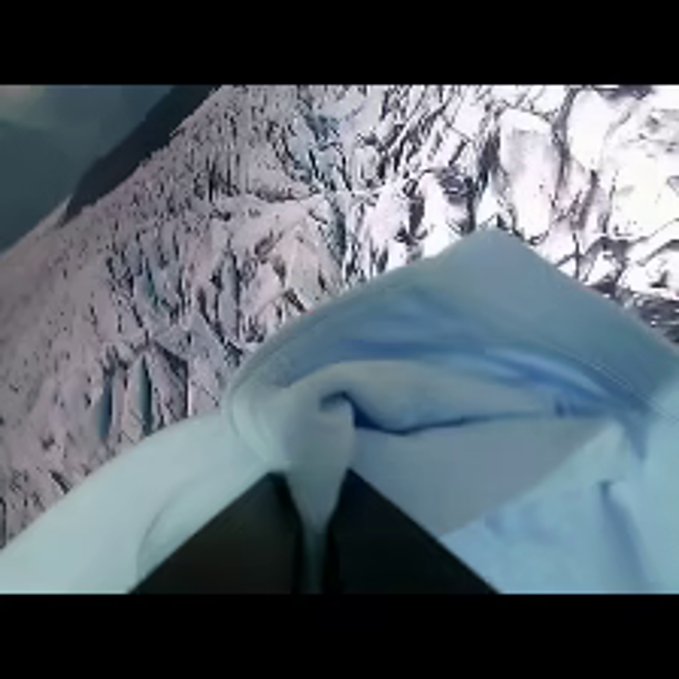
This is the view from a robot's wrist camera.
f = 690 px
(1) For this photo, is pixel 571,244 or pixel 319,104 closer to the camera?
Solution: It looks like pixel 571,244 is nearer.
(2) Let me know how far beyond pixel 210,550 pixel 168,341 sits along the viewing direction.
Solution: Depth difference is 35.3 centimeters.
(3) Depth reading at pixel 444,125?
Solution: 33.4 centimeters or so.
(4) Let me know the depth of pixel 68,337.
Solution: It's roughly 53.8 centimeters from the lens.
